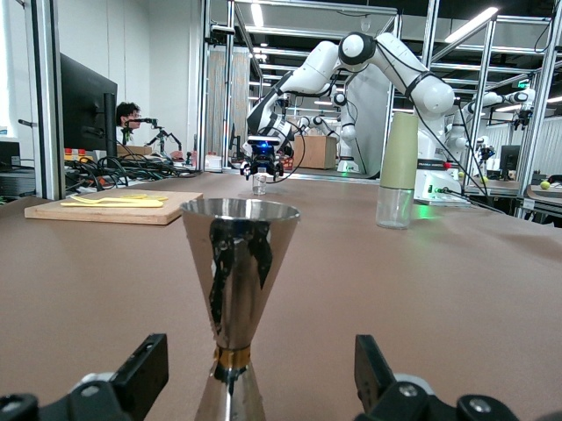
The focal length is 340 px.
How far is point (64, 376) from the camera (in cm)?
19.8
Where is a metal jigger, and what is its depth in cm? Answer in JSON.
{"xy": [239, 237], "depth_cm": 11.6}
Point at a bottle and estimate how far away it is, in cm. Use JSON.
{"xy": [395, 201], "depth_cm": 69.3}
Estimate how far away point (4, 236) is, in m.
0.463
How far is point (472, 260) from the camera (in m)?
0.499
